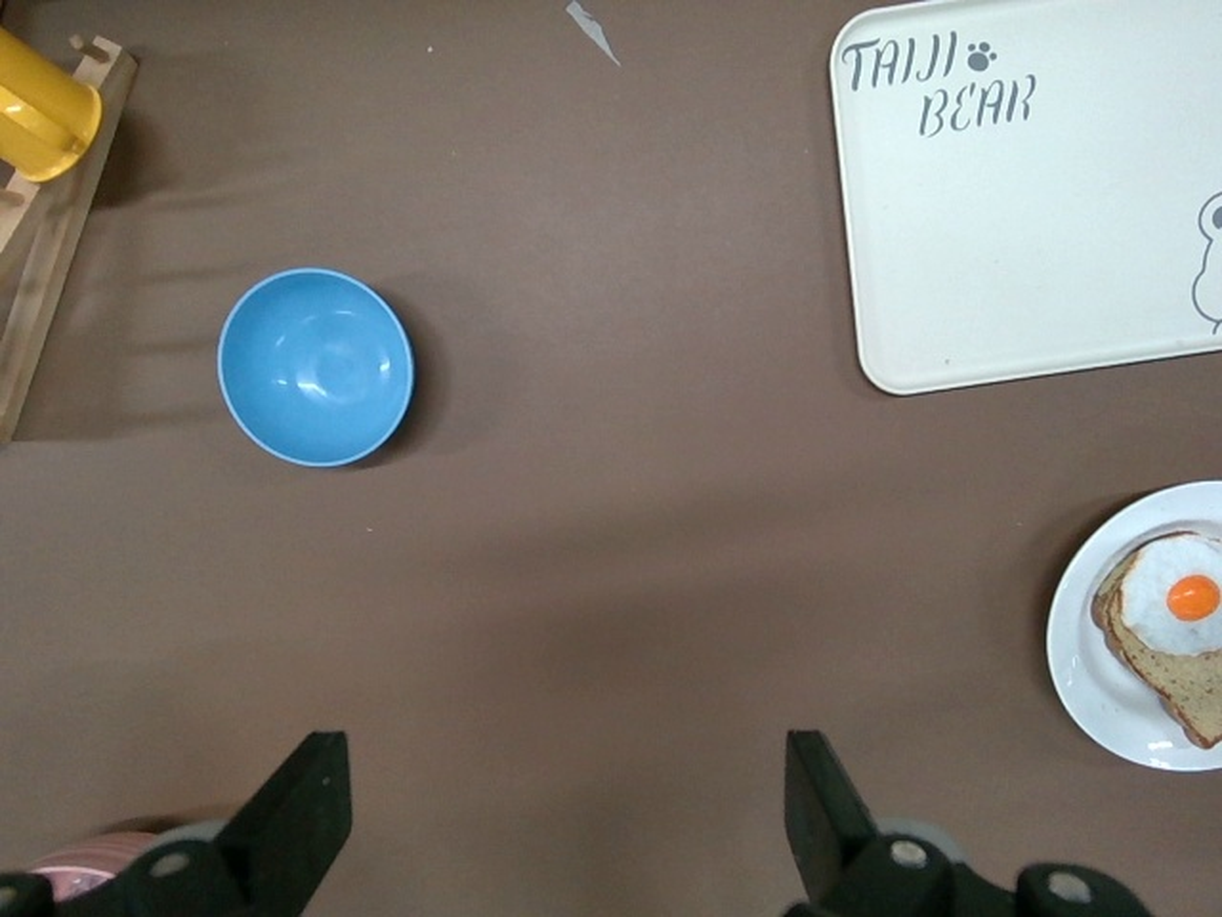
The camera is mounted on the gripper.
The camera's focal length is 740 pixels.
What vertical direction in the picture is the blue bowl at (316, 371) from the tray at (1028, 144), up or down?
=> down
Is the width of the blue bowl at (316, 371) too great for fingers that open to 200 millimetres? Return a boolean.
=> false
If the robot picked up the blue bowl at (316, 371), would it need to carry it left or right to reach the plate at (1110, 702)?
=> right
Compared to the egg slice, does the blue bowl at (316, 371) lie to the left or the right in this wrist-camera image?
=> left
